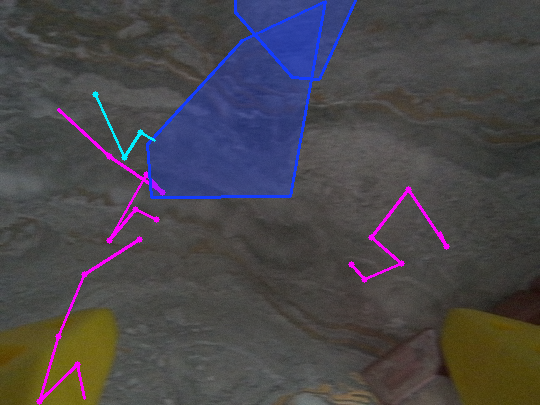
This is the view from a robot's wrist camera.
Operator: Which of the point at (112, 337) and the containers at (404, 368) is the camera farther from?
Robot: containers at (404, 368)
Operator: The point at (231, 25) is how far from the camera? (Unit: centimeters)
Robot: 16.7
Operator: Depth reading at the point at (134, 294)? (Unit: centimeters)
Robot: 15.4
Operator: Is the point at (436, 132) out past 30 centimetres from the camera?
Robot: Nope
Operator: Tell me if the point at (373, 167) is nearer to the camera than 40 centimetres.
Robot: Yep
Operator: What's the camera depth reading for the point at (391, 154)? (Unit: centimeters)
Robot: 16.0
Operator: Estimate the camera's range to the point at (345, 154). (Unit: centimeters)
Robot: 16.0
